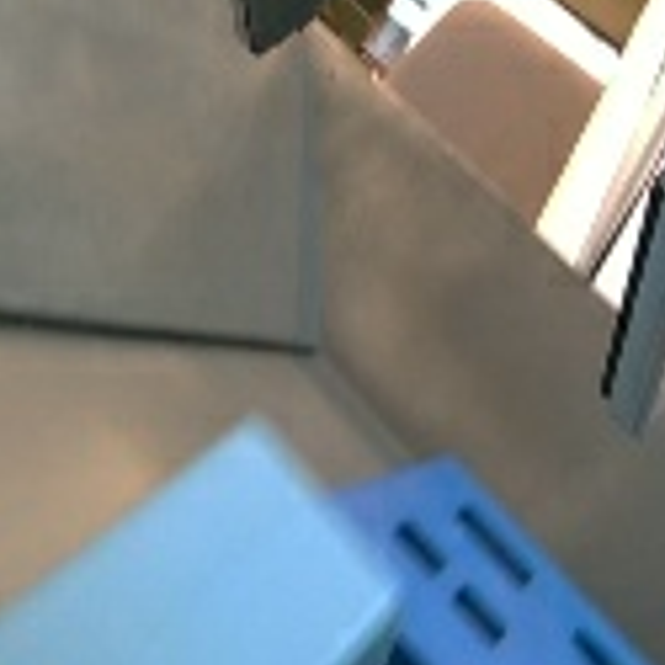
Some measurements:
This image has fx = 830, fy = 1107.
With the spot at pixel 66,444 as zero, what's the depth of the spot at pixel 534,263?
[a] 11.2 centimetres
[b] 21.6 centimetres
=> b
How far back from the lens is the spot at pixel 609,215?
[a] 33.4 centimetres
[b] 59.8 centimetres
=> b
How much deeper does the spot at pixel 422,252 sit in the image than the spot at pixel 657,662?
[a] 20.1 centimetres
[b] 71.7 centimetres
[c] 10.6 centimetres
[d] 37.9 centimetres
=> c
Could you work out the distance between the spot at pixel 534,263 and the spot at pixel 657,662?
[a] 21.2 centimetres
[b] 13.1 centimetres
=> a
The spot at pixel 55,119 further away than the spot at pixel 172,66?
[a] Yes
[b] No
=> b
